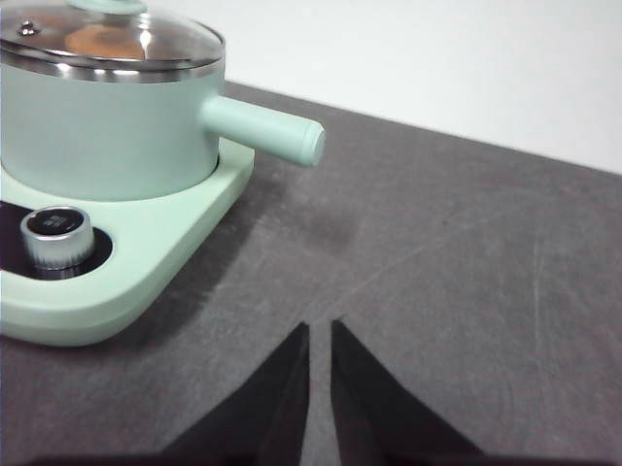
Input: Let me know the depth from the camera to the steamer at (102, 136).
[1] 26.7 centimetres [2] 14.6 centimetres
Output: 1
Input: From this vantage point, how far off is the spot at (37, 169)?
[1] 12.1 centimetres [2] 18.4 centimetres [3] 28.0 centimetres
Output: 3
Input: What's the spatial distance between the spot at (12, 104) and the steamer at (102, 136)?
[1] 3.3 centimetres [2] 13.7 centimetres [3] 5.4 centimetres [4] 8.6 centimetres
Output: 3
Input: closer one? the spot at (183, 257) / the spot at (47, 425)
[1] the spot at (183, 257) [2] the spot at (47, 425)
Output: 2
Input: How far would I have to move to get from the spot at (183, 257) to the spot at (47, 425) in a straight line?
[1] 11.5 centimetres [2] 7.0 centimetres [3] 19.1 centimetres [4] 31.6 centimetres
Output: 1
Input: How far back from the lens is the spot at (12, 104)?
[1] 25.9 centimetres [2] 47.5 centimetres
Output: 1
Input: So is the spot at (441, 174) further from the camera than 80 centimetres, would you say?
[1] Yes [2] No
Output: 2
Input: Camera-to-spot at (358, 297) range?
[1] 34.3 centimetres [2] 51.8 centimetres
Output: 1
